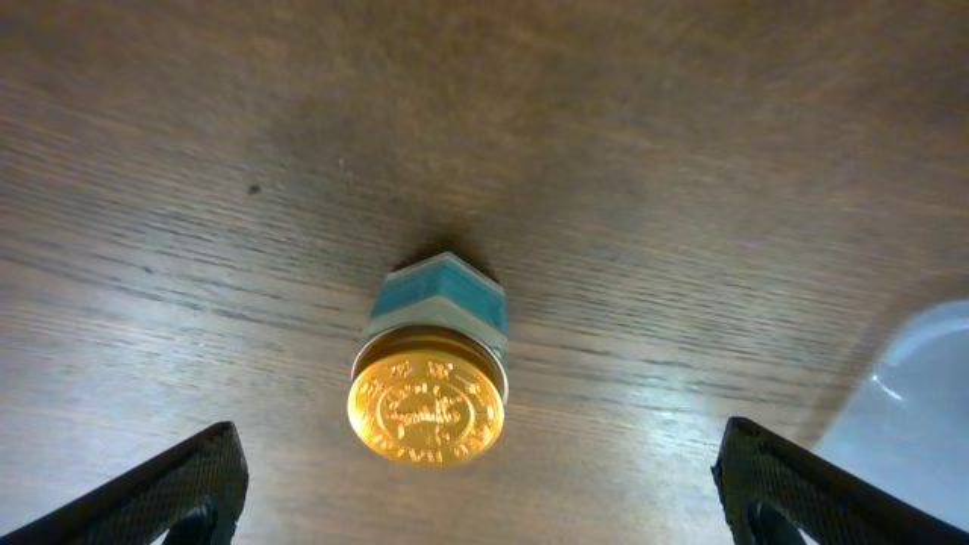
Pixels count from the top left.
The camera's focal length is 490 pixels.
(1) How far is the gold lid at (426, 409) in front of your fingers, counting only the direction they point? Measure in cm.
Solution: 2.1 cm
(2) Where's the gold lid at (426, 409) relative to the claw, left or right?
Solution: left
